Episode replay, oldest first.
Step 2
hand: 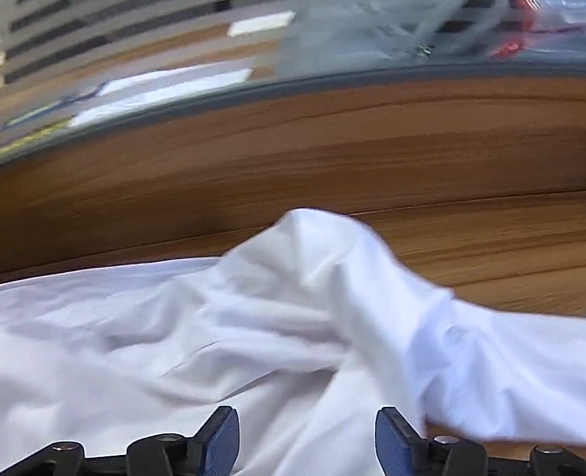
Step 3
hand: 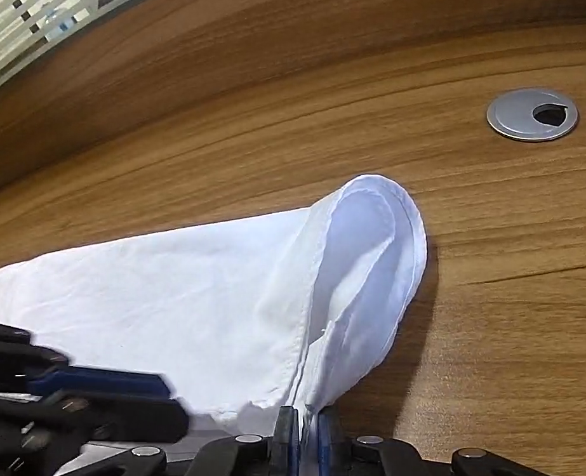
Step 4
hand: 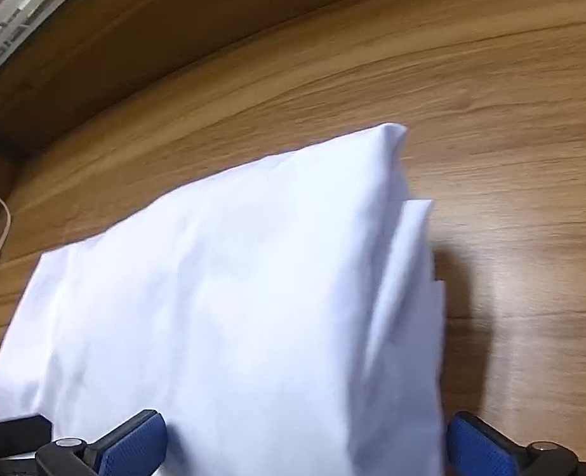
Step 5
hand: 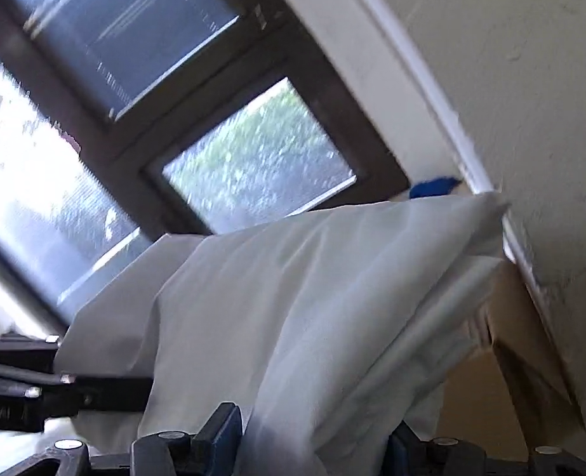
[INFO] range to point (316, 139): 1328 millimetres
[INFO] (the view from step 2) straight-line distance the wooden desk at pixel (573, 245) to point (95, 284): 390 millimetres
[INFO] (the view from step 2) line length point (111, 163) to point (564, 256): 375 millimetres
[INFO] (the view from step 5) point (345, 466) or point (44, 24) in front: point (345, 466)
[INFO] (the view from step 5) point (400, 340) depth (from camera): 103 millimetres
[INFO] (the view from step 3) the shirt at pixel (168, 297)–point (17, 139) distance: 472 millimetres
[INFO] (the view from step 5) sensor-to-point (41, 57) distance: 1313 millimetres
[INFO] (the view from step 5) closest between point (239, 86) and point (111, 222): point (239, 86)
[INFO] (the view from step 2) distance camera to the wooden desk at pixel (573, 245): 330 millimetres
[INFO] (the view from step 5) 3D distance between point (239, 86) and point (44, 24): 706 millimetres
